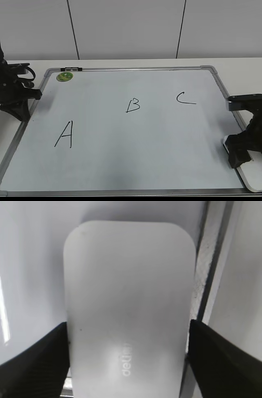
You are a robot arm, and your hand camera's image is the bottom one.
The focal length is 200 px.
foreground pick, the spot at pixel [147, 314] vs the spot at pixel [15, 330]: The spot at pixel [147, 314]
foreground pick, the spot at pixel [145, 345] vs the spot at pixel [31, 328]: The spot at pixel [145, 345]
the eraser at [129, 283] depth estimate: 97 mm
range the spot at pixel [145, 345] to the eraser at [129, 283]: 34 mm
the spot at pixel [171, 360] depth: 109 mm
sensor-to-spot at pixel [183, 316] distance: 103 mm
